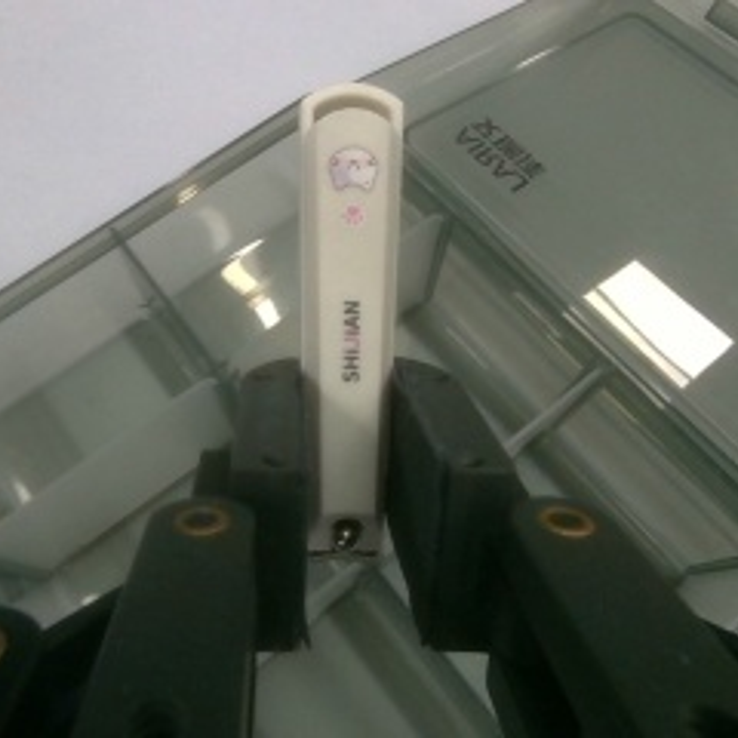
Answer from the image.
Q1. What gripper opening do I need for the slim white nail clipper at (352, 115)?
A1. 0.5 in.

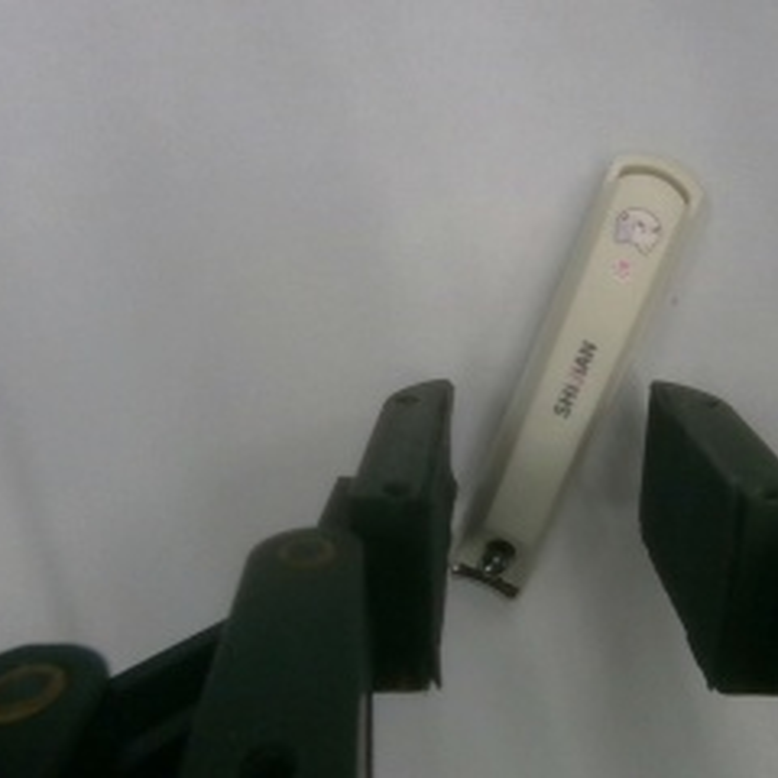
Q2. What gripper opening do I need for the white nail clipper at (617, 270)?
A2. 0.5 in.

